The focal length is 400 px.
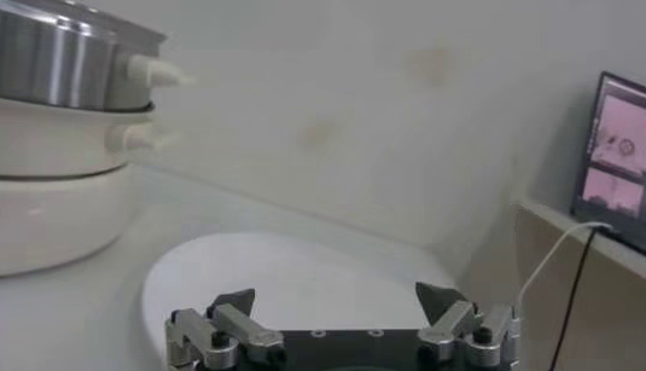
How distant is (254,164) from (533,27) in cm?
53.6

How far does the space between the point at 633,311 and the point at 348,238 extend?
15.54 inches

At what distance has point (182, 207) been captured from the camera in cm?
58.0

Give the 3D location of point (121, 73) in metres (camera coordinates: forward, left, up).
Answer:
(0.334, 0.169, 0.094)

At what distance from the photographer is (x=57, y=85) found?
11.39 inches

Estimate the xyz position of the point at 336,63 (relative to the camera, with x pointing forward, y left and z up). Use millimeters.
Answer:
(679, -22, 205)

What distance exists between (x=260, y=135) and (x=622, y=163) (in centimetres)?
62.7

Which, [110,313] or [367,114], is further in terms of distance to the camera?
[367,114]

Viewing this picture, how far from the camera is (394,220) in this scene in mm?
754

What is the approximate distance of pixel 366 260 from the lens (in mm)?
616

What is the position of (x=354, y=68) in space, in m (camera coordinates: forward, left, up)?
(0.683, -0.053, 0.198)

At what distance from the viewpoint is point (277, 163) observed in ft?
2.325

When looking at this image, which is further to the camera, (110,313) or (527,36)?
(527,36)

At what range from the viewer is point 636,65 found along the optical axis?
2.373 ft

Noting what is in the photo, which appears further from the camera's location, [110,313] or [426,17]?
[426,17]

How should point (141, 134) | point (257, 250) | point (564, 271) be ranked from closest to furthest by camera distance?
point (141, 134) → point (257, 250) → point (564, 271)

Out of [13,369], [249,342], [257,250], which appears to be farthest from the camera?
[257,250]

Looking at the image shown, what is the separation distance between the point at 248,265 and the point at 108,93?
0.228 meters

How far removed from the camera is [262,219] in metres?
0.635

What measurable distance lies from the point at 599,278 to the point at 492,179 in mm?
271

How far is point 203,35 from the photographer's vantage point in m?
0.657

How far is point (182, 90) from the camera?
0.670 m

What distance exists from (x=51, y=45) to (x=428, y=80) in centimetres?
56.7
